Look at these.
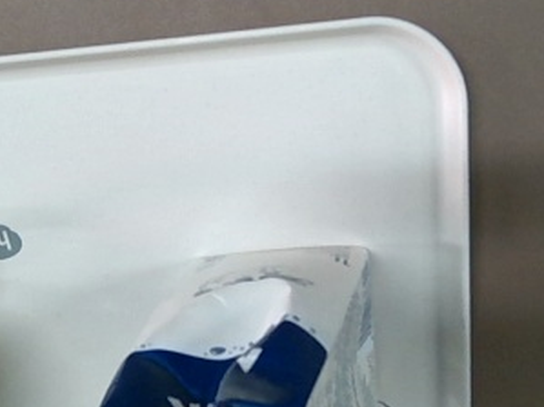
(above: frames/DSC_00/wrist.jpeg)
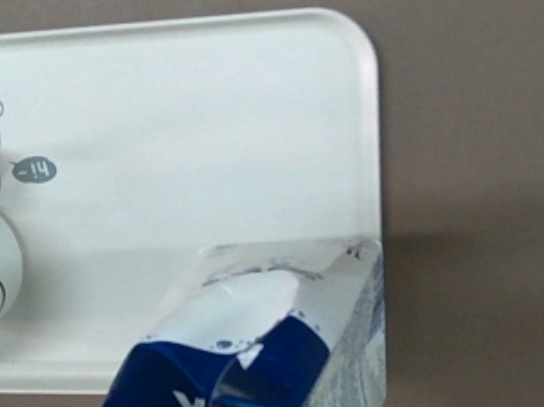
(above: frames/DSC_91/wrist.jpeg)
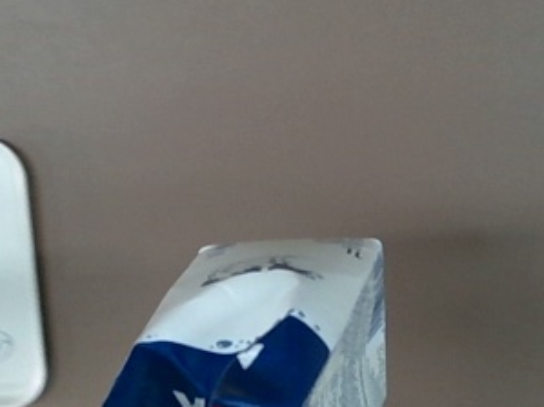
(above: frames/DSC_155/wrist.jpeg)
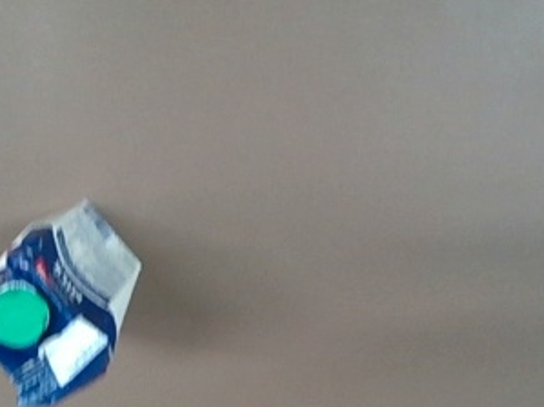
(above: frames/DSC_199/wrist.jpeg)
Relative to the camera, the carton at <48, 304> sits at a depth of 38 centimetres.
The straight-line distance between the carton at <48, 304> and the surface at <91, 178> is 19 centimetres.
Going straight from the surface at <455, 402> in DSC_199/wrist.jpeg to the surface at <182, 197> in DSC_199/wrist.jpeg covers 30 centimetres.
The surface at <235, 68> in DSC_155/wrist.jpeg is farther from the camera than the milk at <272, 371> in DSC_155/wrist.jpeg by 34 centimetres.
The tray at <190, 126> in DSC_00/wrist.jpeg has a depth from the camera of 29 centimetres.
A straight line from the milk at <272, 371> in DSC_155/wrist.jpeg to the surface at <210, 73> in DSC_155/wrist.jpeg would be 37 centimetres long.
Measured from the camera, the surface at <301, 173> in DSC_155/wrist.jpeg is 53 centimetres away.
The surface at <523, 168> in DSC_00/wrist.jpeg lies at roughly 28 centimetres from the camera.
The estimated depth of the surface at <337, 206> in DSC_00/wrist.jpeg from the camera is 29 centimetres.
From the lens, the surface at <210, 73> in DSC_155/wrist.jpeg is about 52 centimetres away.
